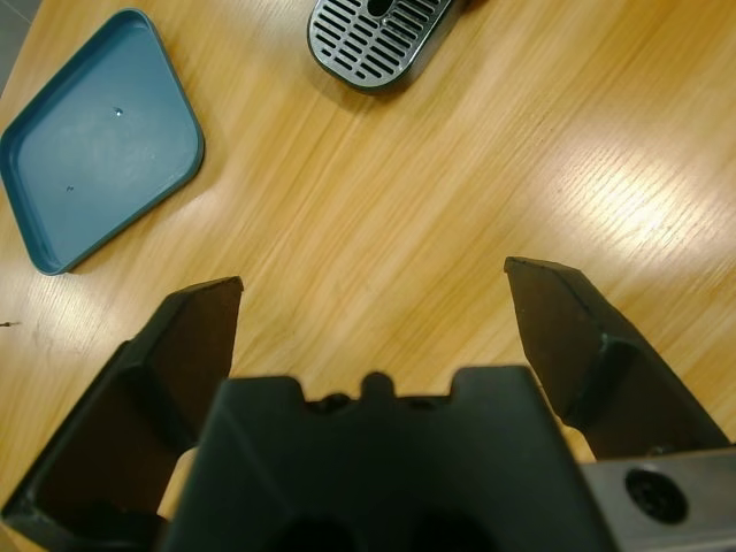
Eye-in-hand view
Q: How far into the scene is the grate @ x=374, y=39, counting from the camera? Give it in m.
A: 0.224 m
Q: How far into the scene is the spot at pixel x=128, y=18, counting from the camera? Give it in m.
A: 0.294 m
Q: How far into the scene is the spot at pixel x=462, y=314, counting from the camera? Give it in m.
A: 0.247 m
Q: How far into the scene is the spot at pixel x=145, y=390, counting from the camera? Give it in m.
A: 0.073 m
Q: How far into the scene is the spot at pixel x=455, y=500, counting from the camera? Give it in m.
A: 0.041 m
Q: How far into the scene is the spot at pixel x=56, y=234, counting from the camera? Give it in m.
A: 0.343 m
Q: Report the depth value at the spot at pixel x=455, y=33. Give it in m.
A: 0.233 m
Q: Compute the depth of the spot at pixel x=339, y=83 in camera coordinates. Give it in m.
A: 0.258 m
